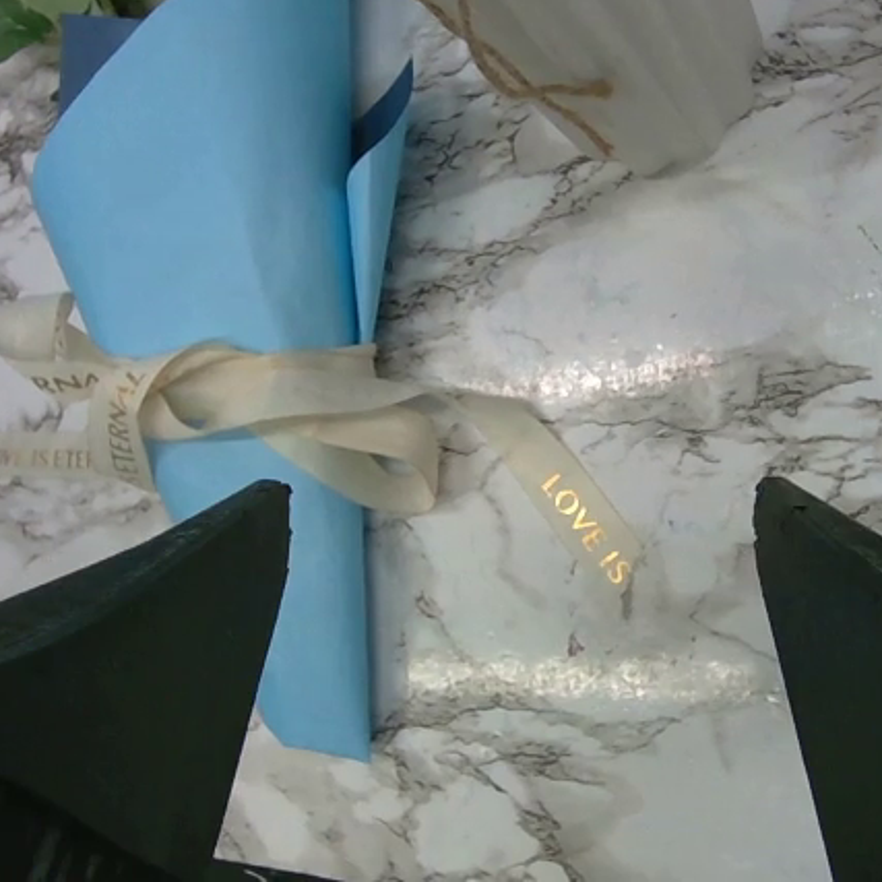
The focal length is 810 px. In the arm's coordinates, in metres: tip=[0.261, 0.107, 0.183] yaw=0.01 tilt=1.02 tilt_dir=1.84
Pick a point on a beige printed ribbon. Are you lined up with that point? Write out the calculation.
Beige printed ribbon: at (350, 426)
Going straight down, the gripper lands at: (711, 480)
Error right in the image ≈ -0.135 m
Error up in the image ≈ 0.022 m
Image right, in the arm's axes = (cos(yaw), sin(yaw)) = (cos(0.01), sin(0.01)) = (1.000, 0.010)
Image up, in the arm's axes = (-sin(yaw), cos(yaw)) = (-0.010, 1.000)
Move = error right × image right + error up × image up = -0.135 × (1.000, 0.010) + 0.022 × (-0.010, 1.000) = (-0.135, 0.021) m
Goal = tip + move = (0.261, 0.107) + (-0.135, 0.021) = (0.126, 0.128) m
Length of the move = √((-0.135)² + 0.021²) = 0.137 m
Lined up (within 0.02 m)? 0.137 ≥ 0.02, so no
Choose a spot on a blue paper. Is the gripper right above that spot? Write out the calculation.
Blue paper: at (203, 209)
Going straight down, the gripper lands at: (711, 480)
Error right in the image ≈ -0.177 m
Error up in the image ≈ 0.106 m
Image right, in the arm's axes = (cos(yaw), sin(yaw)) = (cos(0.01), sin(0.01)) = (1.000, 0.010)
Image up, in the arm's axes = (-sin(yaw), cos(yaw)) = (-0.010, 1.000)
Move = error right × image right + error up × image up = -0.177 × (1.000, 0.010) + 0.106 × (-0.010, 1.000) = (-0.178, 0.104) m
Goal = tip + move = (0.261, 0.107) + (-0.178, 0.104) = (0.083, 0.211) m
Length of the move = √((-0.178)² + 0.104²) = 0.206 m
Lined up (within 0.02 m)? 0.206 ≥ 0.02, so no
